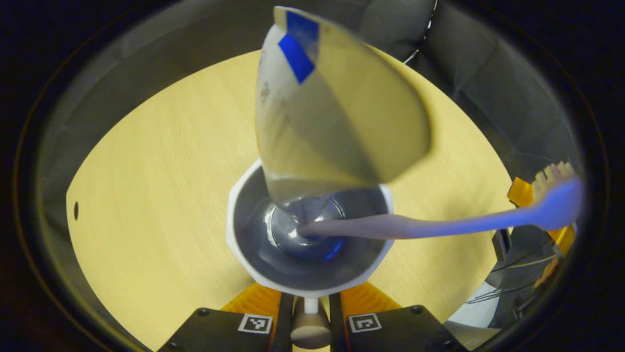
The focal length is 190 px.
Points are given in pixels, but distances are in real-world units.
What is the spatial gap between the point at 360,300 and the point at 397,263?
187 mm

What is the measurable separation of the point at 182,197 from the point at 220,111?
0.18m

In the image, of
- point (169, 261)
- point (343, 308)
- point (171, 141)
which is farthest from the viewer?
point (171, 141)

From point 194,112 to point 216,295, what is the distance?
362 mm

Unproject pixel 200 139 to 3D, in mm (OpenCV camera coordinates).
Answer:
(-187, -74, 258)

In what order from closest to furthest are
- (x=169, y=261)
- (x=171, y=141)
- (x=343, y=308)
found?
(x=343, y=308)
(x=169, y=261)
(x=171, y=141)

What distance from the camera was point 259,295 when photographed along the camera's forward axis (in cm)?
7.6

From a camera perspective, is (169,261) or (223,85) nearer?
(169,261)

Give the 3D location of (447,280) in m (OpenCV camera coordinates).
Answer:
(0.245, 0.203, 0.200)

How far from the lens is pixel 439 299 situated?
0.603 ft

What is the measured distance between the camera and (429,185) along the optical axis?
0.28 metres

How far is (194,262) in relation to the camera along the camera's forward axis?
7.25 inches

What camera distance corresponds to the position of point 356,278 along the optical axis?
7.3 centimetres

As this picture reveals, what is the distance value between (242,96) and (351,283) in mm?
357

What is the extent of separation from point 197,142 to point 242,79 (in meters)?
0.19

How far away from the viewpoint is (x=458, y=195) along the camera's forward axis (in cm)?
28.1

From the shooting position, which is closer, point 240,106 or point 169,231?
point 169,231

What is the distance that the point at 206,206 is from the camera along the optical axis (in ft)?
0.72

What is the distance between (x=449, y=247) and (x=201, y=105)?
55.7 centimetres

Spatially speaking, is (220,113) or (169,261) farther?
(220,113)

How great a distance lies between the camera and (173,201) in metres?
0.21

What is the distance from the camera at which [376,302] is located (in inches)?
2.61

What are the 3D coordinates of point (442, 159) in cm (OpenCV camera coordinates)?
(28.3, -4.7, 31.9)
